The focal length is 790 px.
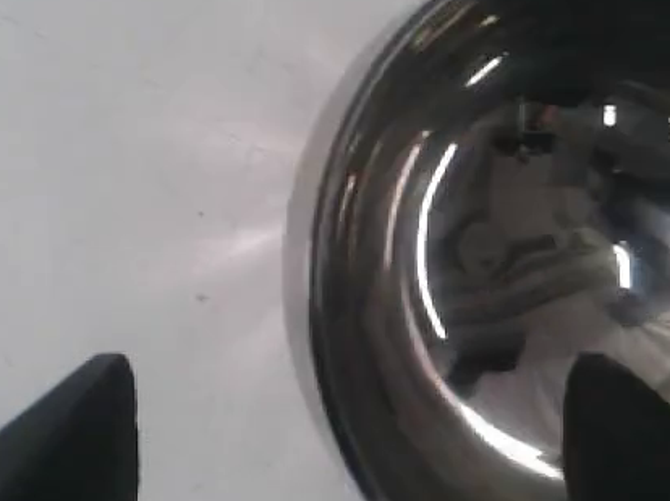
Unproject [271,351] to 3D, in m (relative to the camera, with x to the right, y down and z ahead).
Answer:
(-0.015, 0.023, 0.186)

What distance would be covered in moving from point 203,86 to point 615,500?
0.399 ft

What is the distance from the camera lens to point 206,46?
0.18 meters

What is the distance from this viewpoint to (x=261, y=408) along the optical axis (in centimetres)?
18.5

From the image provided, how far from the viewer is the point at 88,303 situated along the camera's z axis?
0.17 metres

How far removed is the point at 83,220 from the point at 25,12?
1.79 inches

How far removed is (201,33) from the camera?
17.9 centimetres

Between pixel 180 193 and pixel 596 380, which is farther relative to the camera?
pixel 180 193

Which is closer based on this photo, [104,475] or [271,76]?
[104,475]

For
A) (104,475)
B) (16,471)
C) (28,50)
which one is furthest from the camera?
(28,50)

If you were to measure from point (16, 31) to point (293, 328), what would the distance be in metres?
0.09

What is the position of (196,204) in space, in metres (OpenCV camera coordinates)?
(-0.031, -0.010, 0.179)

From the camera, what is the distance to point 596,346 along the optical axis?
18.5 cm

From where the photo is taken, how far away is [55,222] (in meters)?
0.17

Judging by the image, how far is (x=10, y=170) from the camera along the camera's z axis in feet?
0.54

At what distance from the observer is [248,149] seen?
0.18 m

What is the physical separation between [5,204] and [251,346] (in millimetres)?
61

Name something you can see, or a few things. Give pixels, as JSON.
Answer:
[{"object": "shiny steel bowl", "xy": [588, 252]}]
